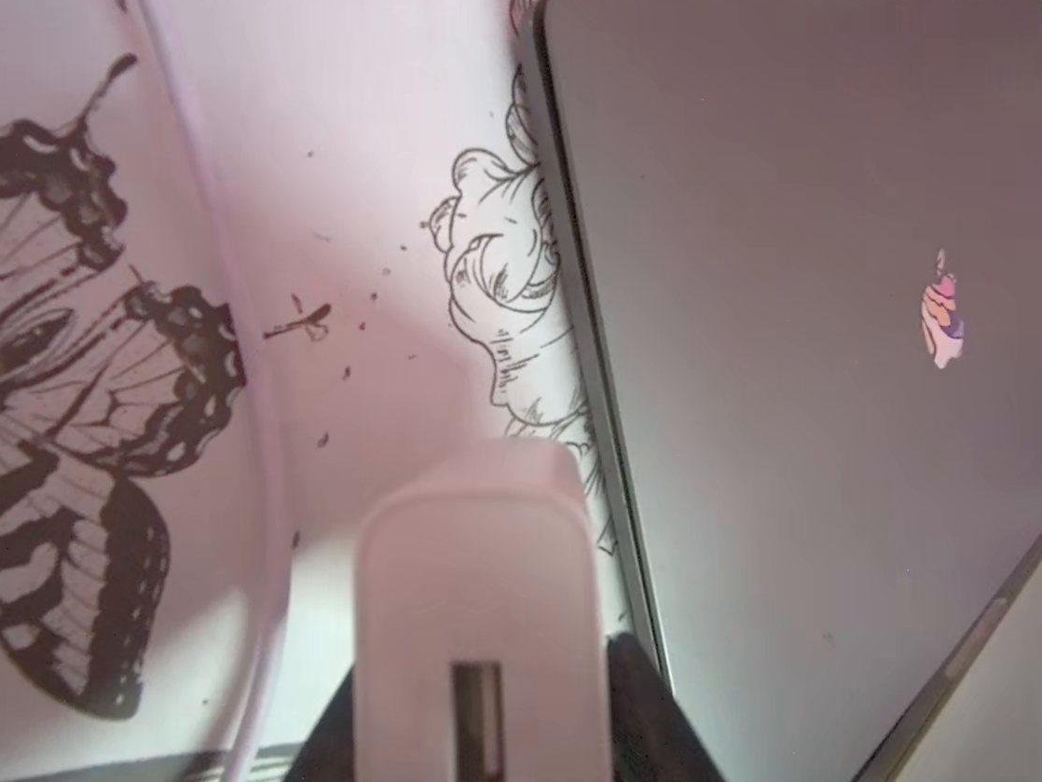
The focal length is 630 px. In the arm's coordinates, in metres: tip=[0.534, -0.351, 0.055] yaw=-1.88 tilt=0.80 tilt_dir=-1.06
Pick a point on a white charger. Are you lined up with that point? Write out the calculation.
White charger: pixel (435, 745)
Going straight down, the gripper lands at: (413, 603)
Offset right in the image ≈ -0.024 m (as if seen from straight overhead; perspective puts the point's pixel right of the landing spot)
Offset up in the image ≈ 0.007 m (as if seen from straight overhead; perspective puts the point's pixel below the landing spot)
Image right, in the arm's axes = (cos(yaw), sin(yaw)) = (cos(-1.88), sin(-1.88)) = (-0.304, -0.953)
Image up, in the arm's axes = (-sin(yaw), cos(yaw)) = (0.953, -0.304)
Move = offset right * image right + offset up * image up = -0.024 * (-0.304, -0.953) + 0.007 * (0.953, -0.304) = (0.014, 0.021) m
Goal = tip + move = (0.534, -0.351) + (0.014, 0.021) = (0.548, -0.330) m
Length of the move = sqrt(0.014^2 + 0.021^2) = 0.025 m
Lined up (within 0.02 m)? 0.025 >= 0.02, so no
